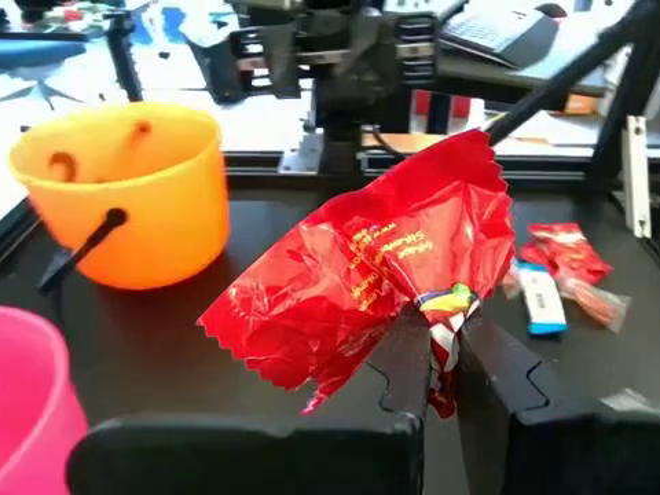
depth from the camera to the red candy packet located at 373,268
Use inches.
4.0
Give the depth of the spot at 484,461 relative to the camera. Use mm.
66
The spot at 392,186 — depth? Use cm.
10.6
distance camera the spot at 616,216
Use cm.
53.4
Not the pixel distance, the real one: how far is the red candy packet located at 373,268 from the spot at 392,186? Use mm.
21
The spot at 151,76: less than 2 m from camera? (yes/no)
No
